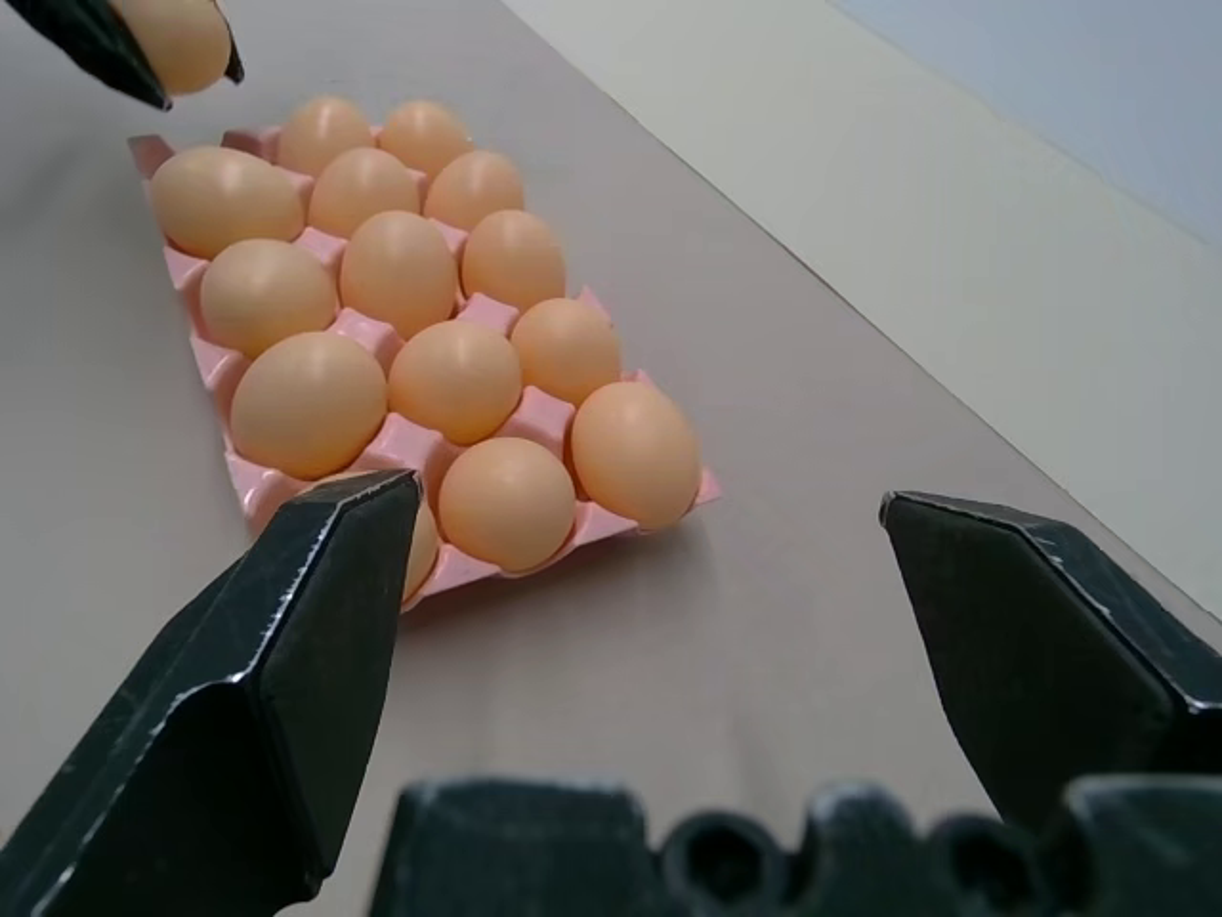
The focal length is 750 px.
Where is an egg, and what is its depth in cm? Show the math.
Position in the image: (506, 501)
Edge pixels: (449, 472), (570, 532)
Apparent size = √((570 − 449)² + (532 − 472)²) = 135 px
True size ≈ 3.8 cm
Distance from the camera = focal length × true size ÷ apparent size = 750 × 3.8 ÷ 135 = 21.1 cm
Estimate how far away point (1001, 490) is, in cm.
29.8
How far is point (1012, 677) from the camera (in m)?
0.074
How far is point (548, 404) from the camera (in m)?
0.244
